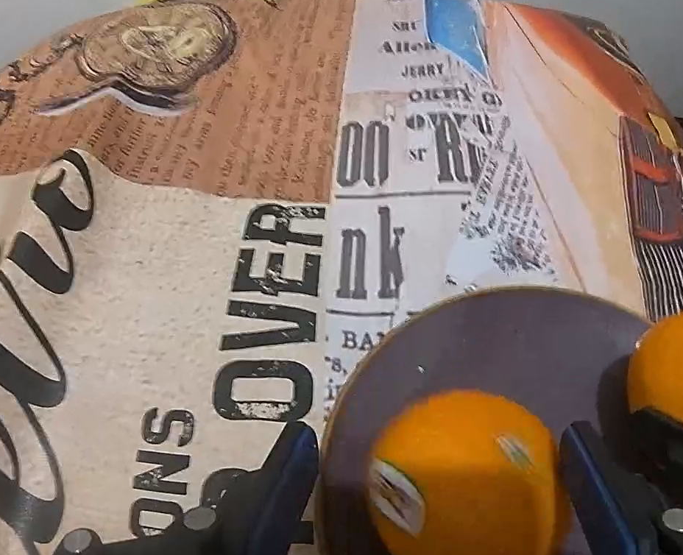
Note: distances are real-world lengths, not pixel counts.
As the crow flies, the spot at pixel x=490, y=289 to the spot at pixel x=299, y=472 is 12.9 cm.
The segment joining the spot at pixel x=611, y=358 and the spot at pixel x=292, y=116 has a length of 23.4 cm.
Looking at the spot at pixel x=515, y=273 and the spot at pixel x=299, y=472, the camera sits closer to the spot at pixel x=299, y=472.
